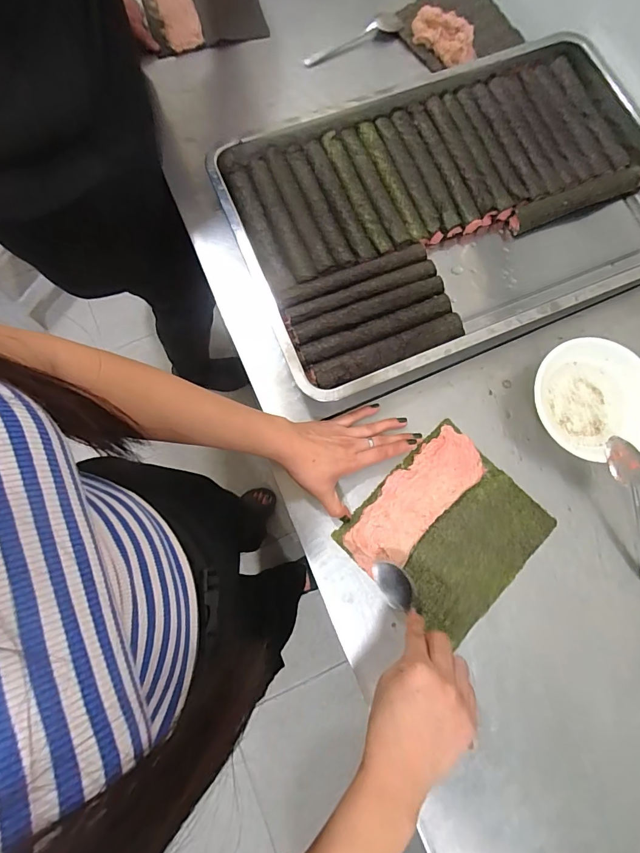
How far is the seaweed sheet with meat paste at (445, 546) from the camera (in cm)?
46.7
